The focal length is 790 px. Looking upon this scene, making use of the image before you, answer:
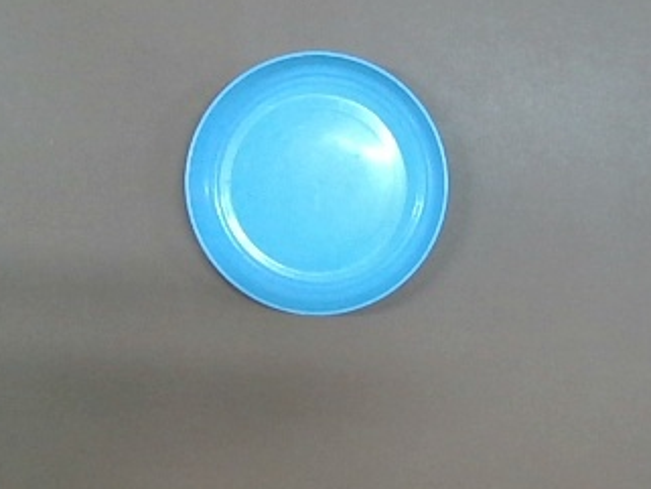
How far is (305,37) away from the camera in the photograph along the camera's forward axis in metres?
0.60

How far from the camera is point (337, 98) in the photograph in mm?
596

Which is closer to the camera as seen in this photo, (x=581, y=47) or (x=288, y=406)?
(x=581, y=47)

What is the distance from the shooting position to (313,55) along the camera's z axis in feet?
1.92

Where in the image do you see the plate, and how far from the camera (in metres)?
(317, 183), 0.603 metres

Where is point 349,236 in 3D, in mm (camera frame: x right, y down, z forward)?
(20, -6, 603)

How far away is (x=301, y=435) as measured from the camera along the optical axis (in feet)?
2.06

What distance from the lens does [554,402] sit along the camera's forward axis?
0.61 m

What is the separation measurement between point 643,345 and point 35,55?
525 mm

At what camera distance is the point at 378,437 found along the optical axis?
2.044ft

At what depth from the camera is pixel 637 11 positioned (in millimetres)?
581

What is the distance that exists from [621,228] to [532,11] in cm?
18.1

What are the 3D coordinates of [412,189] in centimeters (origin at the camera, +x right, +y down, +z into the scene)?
(6.7, -4.2, 59.4)

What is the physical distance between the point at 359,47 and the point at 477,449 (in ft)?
1.08

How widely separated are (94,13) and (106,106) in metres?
0.07

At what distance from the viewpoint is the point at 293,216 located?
606mm
